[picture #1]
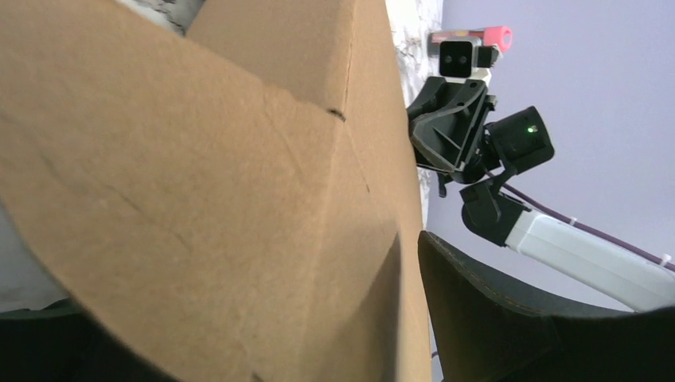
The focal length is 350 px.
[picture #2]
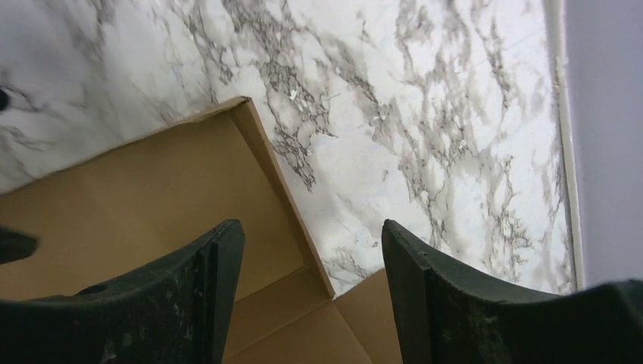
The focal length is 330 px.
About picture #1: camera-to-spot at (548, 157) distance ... 40.5 cm
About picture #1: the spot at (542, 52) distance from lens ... 67.1 cm
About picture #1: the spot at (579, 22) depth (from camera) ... 64.2 cm
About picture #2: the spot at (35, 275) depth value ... 25.7 cm
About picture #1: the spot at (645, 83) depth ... 60.9 cm
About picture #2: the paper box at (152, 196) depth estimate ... 27.2 cm
